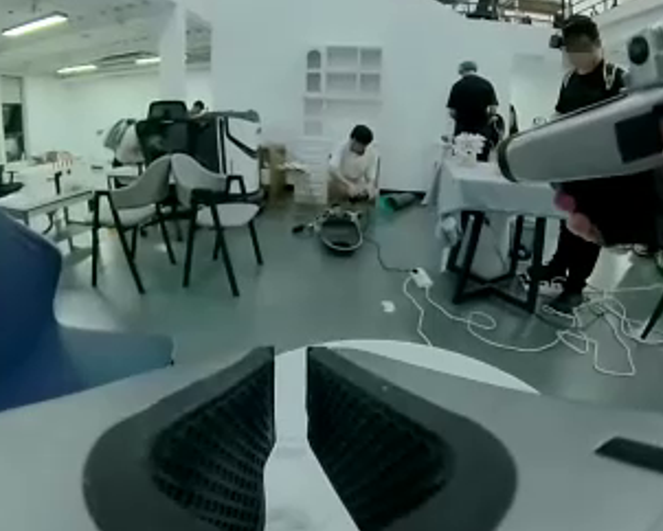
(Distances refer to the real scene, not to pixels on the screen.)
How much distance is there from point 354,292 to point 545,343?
1134mm

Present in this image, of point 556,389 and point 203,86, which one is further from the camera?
point 203,86

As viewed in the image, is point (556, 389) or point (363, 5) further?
point (363, 5)

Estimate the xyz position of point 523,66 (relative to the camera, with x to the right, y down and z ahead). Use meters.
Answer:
(3.644, -3.411, 4.991)

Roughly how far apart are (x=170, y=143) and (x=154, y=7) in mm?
2471

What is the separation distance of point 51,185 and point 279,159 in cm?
259.5

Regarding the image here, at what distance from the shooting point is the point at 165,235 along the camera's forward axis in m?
2.222

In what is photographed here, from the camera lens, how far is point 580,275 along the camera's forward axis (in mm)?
2005

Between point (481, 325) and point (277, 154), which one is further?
point (277, 154)

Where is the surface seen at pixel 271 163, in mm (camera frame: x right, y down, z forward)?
(-722, -1221, 3809)

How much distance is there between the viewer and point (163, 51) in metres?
2.973

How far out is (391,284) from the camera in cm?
227.3

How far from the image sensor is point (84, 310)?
5.414ft

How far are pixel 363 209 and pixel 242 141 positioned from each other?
1552 millimetres

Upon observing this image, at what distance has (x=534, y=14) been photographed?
4.747 metres

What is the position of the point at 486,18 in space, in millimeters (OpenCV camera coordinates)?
(2981, -4279, 4737)

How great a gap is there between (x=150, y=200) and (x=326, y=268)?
1290 mm

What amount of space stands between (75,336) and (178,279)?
1.323 meters

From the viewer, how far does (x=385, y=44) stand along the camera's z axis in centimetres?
361.2

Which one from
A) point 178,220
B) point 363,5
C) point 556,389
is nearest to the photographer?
point 556,389

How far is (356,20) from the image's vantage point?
3.485 metres

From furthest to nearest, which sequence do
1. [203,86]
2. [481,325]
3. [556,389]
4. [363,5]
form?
[203,86], [363,5], [481,325], [556,389]

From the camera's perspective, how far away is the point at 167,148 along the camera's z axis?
8.022 ft
